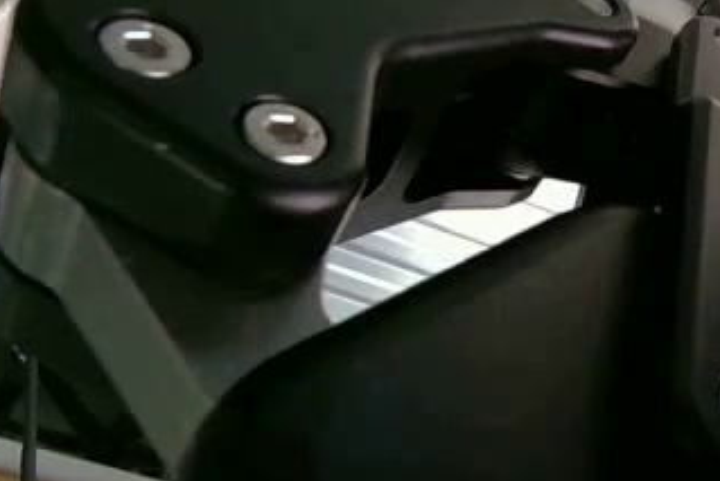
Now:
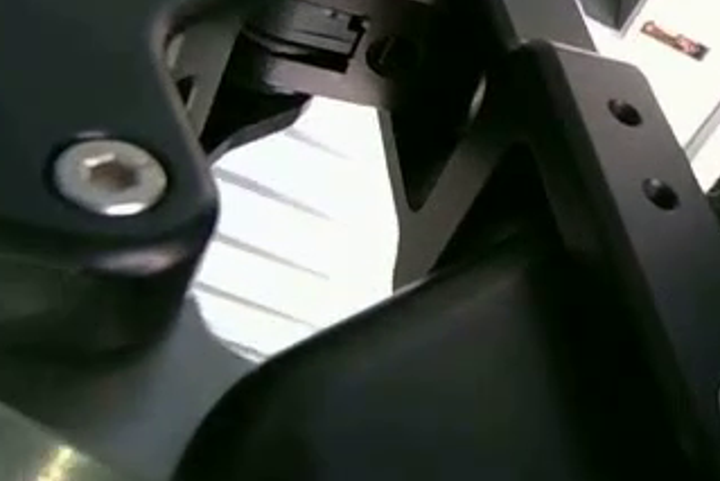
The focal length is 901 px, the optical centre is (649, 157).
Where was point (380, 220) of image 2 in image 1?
hidden
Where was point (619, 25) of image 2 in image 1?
out of view
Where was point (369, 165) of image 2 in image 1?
hidden
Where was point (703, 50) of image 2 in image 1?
out of view
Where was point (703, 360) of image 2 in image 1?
on the gripper
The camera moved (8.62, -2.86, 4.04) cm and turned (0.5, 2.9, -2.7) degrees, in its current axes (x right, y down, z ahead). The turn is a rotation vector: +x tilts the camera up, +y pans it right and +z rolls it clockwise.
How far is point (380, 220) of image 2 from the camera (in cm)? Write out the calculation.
Match in image 1: hidden, so can't triangulate
Estimated depth ≈ 40.8 cm
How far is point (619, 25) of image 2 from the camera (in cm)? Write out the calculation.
Match in image 1: out of view, so can't triangulate
Estimated depth ≈ 29.1 cm
